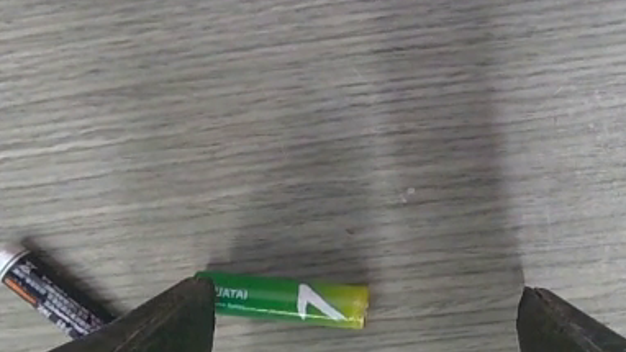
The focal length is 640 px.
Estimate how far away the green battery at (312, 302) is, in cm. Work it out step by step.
True span ~ 3.7 cm
Edge pixels: (216, 293), (367, 308)
Span in the image = sqrt((367 - 216)**2 + (308 - 293)**2) = 152 px
Depth = focal length * true span / span in the image = 640 * 3.7 / 152 = 15.6 cm
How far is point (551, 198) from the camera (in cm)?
15.2
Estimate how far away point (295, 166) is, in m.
0.153
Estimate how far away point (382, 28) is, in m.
0.145
